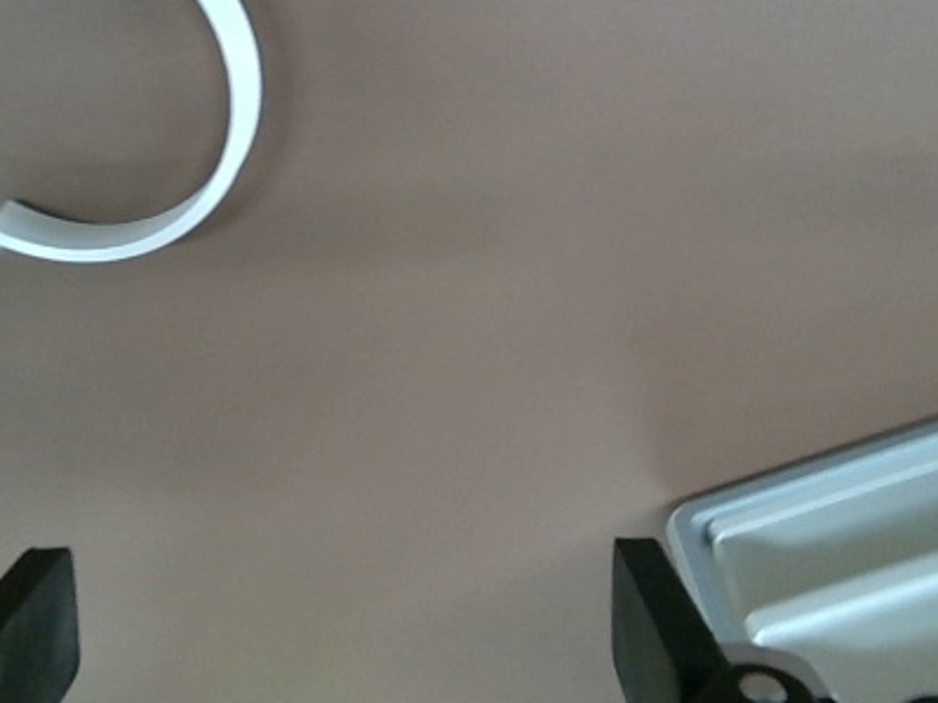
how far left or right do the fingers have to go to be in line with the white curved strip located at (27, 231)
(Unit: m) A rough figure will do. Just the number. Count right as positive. -0.16
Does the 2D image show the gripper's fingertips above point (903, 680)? yes
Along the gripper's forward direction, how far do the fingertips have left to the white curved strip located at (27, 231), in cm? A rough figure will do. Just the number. 25
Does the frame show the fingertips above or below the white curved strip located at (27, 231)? below
